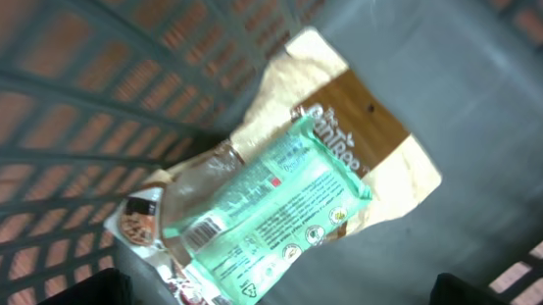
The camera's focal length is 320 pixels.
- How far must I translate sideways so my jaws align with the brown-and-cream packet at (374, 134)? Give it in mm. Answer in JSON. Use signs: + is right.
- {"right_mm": 70}
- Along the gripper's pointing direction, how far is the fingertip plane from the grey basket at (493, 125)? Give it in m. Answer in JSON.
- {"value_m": 0.159}
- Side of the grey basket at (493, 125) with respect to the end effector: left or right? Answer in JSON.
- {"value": "right"}
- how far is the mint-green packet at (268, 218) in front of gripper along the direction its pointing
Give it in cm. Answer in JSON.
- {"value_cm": 10.4}
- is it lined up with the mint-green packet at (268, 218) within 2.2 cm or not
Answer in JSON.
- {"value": false}
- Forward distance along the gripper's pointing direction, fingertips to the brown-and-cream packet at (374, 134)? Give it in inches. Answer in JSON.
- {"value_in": 5.8}
